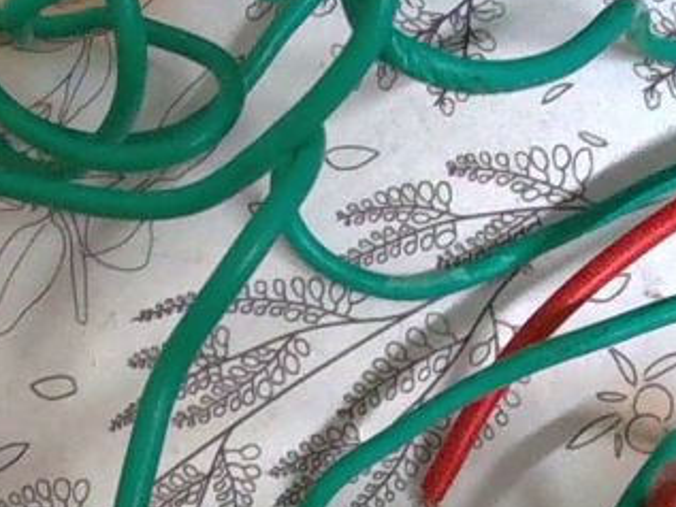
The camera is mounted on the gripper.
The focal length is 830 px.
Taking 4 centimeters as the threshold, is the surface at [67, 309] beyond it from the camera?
yes
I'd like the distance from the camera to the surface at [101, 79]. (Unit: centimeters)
11.1 centimeters or so.
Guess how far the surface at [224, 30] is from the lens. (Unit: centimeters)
Estimated at 11.4 centimeters.
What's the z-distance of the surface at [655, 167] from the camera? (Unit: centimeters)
The depth is 11.2 centimeters.
